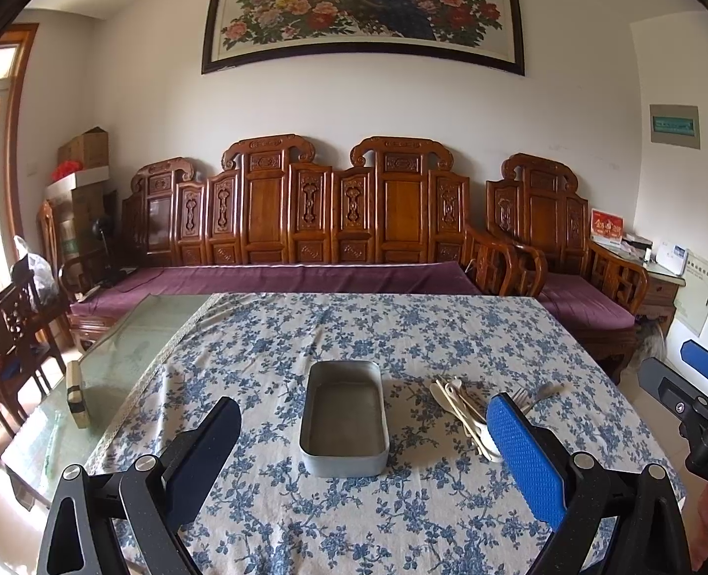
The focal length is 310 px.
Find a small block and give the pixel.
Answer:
[76, 394]

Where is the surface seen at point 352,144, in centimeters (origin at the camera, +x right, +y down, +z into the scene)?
(-1.1, -74.2, 145.9)

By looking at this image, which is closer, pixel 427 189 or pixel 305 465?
pixel 305 465

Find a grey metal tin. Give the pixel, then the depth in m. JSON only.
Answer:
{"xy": [345, 419], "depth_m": 0.468}

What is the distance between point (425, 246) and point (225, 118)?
131.5 cm

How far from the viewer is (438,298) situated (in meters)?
0.889

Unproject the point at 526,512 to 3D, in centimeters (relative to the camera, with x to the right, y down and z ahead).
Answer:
(23.3, 29.9, 27.6)

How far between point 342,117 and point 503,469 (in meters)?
1.589

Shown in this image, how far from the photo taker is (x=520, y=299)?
0.890 metres

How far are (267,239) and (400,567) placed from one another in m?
1.506

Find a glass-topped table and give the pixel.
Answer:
(116,352)

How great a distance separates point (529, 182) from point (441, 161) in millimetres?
516

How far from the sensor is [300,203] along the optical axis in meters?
1.500

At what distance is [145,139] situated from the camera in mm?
1433

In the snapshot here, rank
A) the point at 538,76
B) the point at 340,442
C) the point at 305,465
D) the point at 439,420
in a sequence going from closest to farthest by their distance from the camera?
the point at 305,465
the point at 340,442
the point at 439,420
the point at 538,76

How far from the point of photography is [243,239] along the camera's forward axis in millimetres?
1538

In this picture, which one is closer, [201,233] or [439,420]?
[439,420]

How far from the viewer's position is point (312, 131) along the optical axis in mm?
1443

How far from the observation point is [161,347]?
643 millimetres

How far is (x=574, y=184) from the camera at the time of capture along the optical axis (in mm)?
1368
